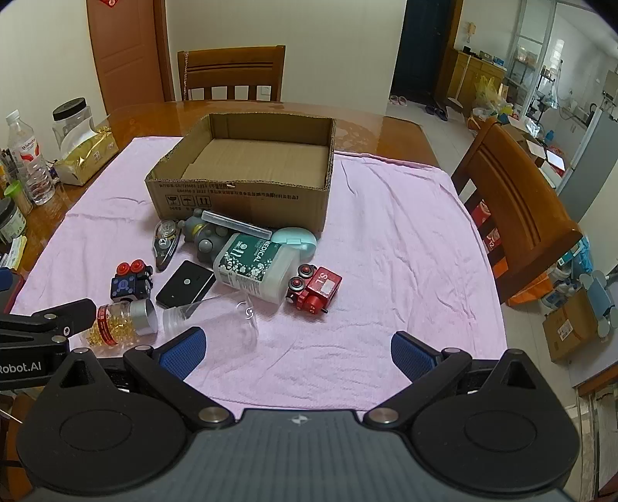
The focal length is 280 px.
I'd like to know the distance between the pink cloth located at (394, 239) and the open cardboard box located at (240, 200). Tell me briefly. I'd say 8.7 in.
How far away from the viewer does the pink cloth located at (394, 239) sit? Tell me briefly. Somewhere near 15.6 in.
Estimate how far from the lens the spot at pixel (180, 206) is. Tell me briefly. It's about 14.7 in away.
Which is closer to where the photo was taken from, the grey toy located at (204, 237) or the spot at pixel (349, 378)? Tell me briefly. The spot at pixel (349, 378), I think.
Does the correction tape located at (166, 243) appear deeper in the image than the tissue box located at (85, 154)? no
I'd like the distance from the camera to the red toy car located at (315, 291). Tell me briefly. About 12.1 in.
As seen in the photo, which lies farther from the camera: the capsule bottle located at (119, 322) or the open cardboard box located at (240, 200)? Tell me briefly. Farther: the open cardboard box
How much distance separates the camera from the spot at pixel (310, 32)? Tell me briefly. It's about 60.9 in away.
